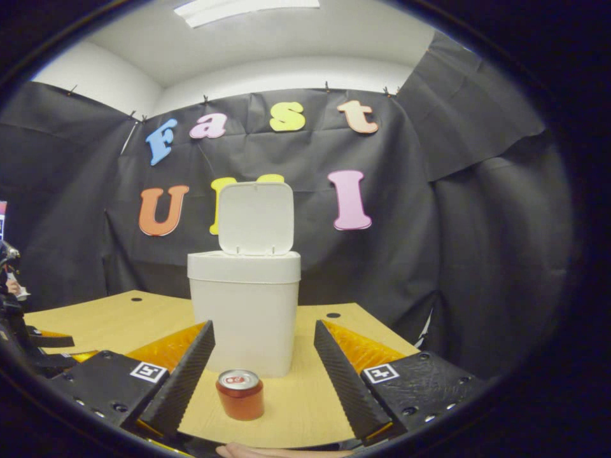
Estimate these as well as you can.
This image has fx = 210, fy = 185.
The bin seen at <245, 309> appears at a camera distance of 29.7 cm.
The estimated depth of the point at <146, 245> from the camera is 80.2 cm.
From the lens, the point at <269, 107> is about 97.2 cm away.
The depth of the point at <384, 371> is 6.6 cm.
Comparing how far the point at <429, 257> and the point at <286, 199> are from the camera, the farther is the point at <429, 257>.
